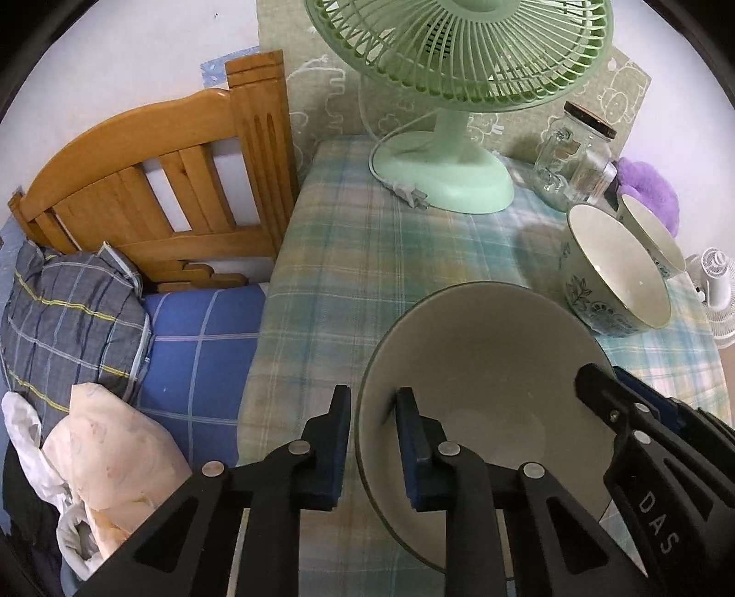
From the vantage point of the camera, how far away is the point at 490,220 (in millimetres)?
252

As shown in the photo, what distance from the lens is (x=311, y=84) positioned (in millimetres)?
274

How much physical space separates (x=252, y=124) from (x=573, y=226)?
15.08 inches

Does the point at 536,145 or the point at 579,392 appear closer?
the point at 579,392

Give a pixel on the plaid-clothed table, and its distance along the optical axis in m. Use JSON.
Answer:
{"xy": [368, 257], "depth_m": 0.214}

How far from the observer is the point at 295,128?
0.33 m

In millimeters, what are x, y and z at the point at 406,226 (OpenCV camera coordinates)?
(31, -82, 236)

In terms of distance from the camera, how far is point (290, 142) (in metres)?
0.34

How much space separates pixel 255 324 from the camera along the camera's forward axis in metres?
0.49

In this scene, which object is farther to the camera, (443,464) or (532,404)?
(532,404)

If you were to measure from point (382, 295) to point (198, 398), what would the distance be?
41.2cm

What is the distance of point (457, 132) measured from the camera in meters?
0.24

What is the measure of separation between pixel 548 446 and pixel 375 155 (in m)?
0.32

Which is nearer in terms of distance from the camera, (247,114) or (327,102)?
(247,114)

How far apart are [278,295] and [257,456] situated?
110 millimetres

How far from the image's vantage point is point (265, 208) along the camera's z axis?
1.367ft

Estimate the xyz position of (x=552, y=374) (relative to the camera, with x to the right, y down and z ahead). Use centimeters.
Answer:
(9.6, 2.9, 12.4)

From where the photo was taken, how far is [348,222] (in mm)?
234
